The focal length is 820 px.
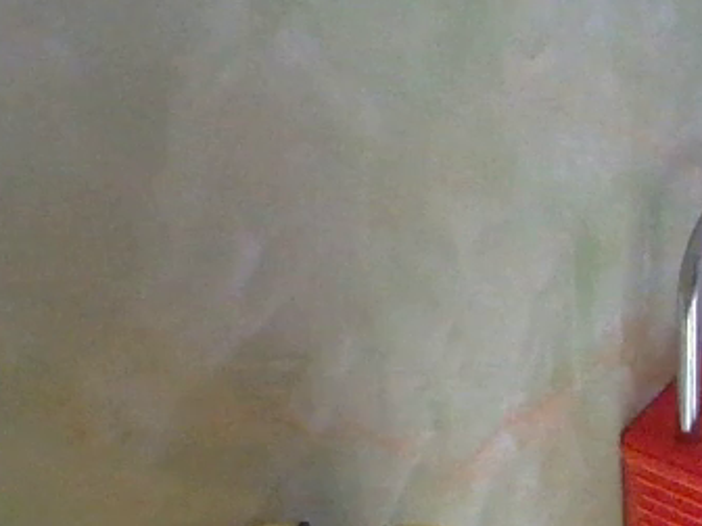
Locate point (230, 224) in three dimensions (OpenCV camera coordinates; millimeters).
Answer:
(-12, -4, 79)

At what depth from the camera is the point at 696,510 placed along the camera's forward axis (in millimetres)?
143

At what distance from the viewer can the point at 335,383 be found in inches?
3.72

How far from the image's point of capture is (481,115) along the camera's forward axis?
0.102 m

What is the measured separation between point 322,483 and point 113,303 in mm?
38

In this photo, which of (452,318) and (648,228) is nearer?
(452,318)

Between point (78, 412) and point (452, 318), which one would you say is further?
point (452, 318)

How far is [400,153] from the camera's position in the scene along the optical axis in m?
0.094

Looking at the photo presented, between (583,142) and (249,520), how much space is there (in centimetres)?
7.1

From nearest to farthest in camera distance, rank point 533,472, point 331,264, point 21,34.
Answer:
point 21,34, point 331,264, point 533,472

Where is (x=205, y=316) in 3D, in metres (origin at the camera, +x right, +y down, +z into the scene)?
(-0.014, 0.005, 0.080)

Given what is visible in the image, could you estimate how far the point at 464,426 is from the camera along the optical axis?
11.5cm

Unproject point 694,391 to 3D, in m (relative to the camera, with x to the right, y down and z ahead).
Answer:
(0.059, 0.022, 0.141)

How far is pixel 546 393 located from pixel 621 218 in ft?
0.101

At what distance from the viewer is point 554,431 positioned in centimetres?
13.3

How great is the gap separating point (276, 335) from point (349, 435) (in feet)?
0.062

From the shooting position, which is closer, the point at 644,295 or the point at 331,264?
the point at 331,264

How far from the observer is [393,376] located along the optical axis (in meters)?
0.101

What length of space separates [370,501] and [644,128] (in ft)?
0.241

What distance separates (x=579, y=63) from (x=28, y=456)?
8.7 centimetres

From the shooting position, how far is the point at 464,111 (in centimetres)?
10.0

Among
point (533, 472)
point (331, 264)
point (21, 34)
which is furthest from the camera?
point (533, 472)

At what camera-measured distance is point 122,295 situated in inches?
2.86
